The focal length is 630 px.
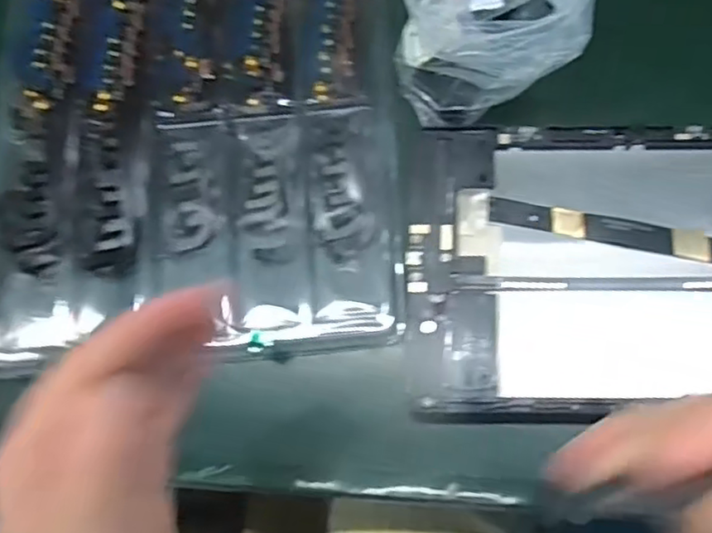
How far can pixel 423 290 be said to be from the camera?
31.5cm

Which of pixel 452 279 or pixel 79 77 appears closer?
pixel 452 279

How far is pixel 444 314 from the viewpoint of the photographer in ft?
1.02

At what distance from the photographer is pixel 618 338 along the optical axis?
29.9cm

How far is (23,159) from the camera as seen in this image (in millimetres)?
385

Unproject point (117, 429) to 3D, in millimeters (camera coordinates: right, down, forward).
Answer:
(-71, 50, 203)

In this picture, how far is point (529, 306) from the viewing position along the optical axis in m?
0.31

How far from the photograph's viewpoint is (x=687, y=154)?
1.021 feet

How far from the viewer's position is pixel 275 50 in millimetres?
392

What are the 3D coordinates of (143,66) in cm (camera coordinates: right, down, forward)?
(-12.2, -11.8, 39.4)

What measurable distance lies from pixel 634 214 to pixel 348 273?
154mm

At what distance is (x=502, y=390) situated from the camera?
0.968 ft

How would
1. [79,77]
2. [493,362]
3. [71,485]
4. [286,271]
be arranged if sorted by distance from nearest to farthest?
1. [71,485]
2. [493,362]
3. [286,271]
4. [79,77]

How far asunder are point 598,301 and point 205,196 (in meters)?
0.22

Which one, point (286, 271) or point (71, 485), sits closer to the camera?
point (71, 485)

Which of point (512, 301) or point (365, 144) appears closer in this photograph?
point (512, 301)

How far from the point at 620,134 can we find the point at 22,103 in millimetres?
341

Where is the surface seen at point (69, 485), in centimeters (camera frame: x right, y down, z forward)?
(-8.1, 6.3, 19.4)

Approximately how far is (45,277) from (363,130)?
18.9 cm

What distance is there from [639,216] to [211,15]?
28.0 centimetres

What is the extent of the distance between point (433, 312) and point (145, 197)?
0.17 meters

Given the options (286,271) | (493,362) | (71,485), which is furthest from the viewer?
(286,271)

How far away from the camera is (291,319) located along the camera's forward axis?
33.1cm
